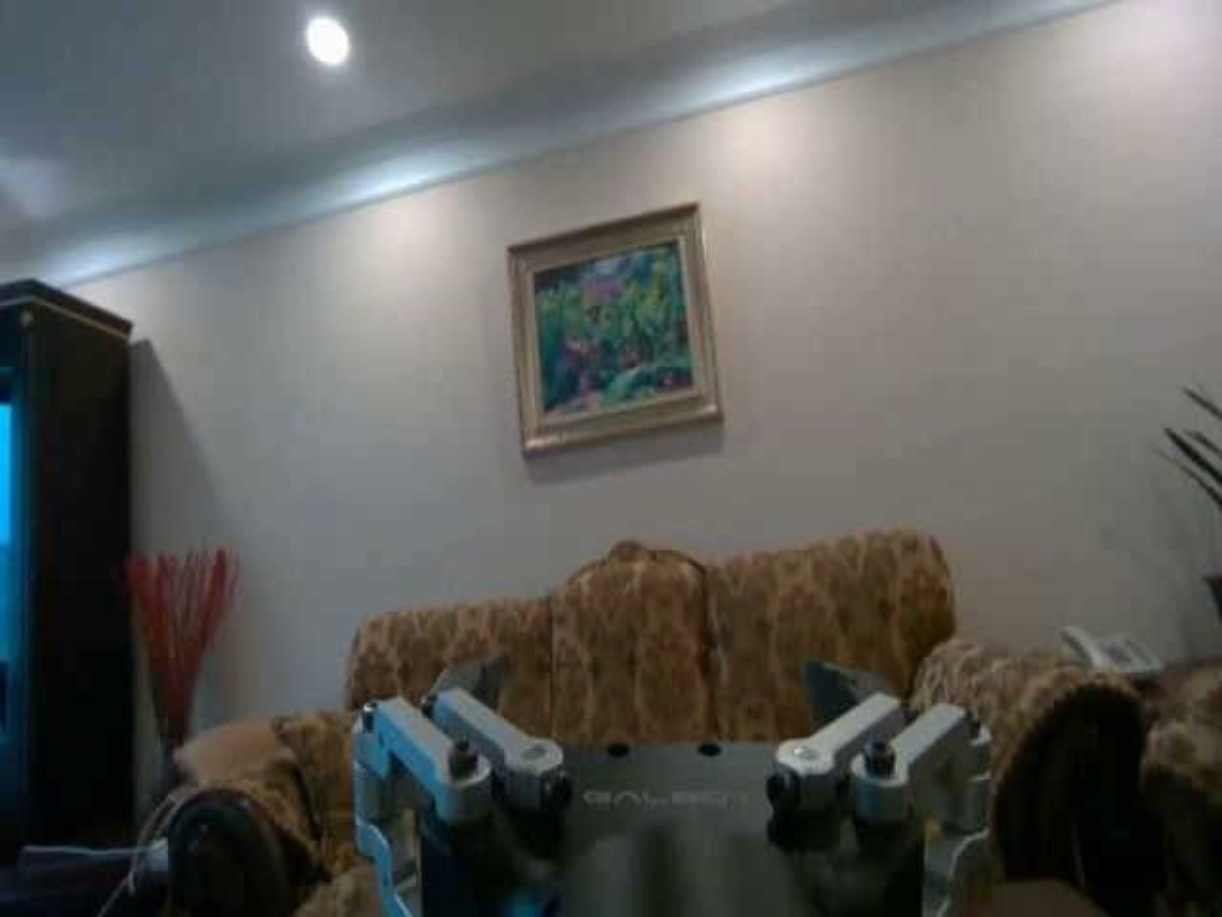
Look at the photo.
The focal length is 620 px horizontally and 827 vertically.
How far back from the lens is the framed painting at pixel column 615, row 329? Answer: 8.1 feet
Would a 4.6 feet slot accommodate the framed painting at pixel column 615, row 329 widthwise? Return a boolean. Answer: true
